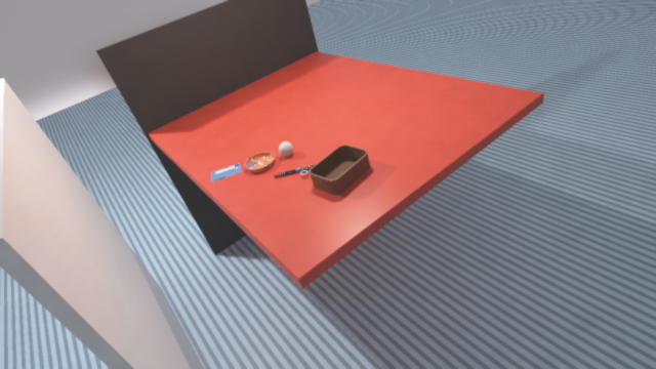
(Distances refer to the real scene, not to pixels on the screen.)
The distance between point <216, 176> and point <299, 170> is 0.252 m.
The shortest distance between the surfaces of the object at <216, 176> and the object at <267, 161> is 0.018 m.
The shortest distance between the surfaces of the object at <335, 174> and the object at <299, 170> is 0.014 m.
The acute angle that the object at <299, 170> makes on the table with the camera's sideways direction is 3 deg.
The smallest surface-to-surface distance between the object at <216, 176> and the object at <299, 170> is 0.118 m.
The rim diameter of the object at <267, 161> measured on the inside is 0.083 m.
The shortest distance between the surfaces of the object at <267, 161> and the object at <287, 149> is 0.016 m.
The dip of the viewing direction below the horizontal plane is 35 deg.
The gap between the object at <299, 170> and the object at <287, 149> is 0.074 m.
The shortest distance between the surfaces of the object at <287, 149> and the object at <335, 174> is 0.145 m.
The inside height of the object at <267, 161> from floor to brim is 0.012 m.
